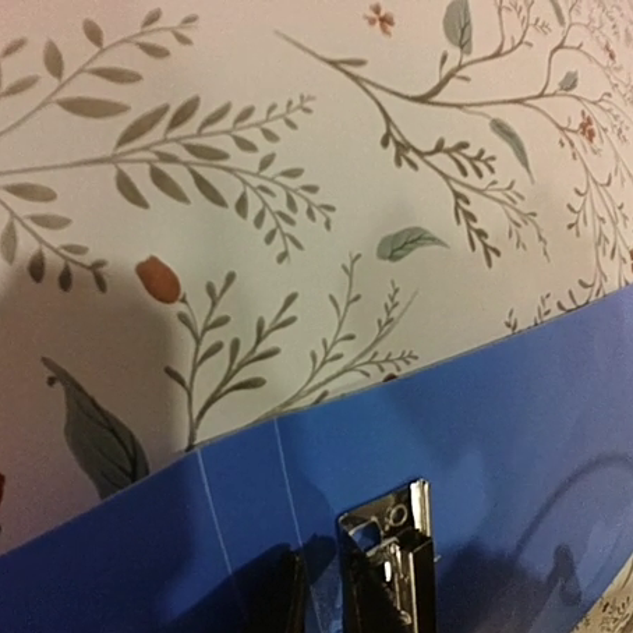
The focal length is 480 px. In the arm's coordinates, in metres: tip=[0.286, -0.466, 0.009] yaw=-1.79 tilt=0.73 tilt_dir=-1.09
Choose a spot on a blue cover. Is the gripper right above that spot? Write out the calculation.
Blue cover: at (526, 431)
Where the gripper would land: (307, 562)
Offset right in the picture ≈ 0.085 m
Offset up in the picture ≈ 0.020 m
Picture right, in the arm's axes = (cos(yaw), sin(yaw)) = (cos(-1.79), sin(-1.79)) = (-0.217, -0.976)
Picture up, in the arm's axes = (-sin(yaw), cos(yaw)) = (0.976, -0.217)
Move = offset right × picture right + offset up × picture up = 0.085 × (-0.217, -0.976) + 0.020 × (0.976, -0.217) = (0.001, -0.087) m
New position = tip + move = (0.286, -0.466) + (0.001, -0.087) = (0.287, -0.553) m
Length of the move = √(0.001² + (-0.087)²) = 0.087 m
Lined up (within 0.02 m)? 0.087 ≥ 0.02, so no
